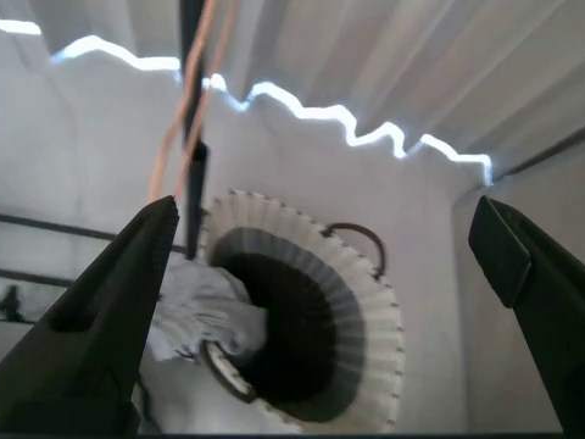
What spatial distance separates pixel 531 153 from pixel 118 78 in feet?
4.58

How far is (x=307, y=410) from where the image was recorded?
866 mm

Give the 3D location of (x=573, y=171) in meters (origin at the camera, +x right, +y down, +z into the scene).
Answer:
(0.770, -0.132, 1.065)

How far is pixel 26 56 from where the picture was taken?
1215mm

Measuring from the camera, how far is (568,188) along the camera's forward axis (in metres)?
1.06

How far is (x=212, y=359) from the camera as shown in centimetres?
63.4

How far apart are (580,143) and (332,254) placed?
0.80m

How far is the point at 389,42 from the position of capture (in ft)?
3.53

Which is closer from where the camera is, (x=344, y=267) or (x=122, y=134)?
(x=344, y=267)

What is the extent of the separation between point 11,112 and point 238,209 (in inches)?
33.29

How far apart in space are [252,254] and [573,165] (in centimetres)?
91.0

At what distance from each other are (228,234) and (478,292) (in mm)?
857

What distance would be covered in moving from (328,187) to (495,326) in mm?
674

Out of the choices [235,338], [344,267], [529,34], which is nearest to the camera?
[235,338]

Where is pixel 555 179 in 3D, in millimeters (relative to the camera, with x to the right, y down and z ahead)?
(749, -113, 1110)

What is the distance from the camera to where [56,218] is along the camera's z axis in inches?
43.05

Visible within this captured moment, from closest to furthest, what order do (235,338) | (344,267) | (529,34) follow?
(235,338), (344,267), (529,34)

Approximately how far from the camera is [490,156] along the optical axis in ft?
4.86

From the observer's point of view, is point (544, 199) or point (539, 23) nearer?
point (539, 23)

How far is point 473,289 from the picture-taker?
50.53 inches

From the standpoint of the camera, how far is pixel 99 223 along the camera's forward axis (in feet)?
3.66

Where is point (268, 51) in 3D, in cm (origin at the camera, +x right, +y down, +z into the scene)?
(-7.2, -50.3, 118.3)

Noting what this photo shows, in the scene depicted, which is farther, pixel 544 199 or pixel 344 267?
pixel 544 199
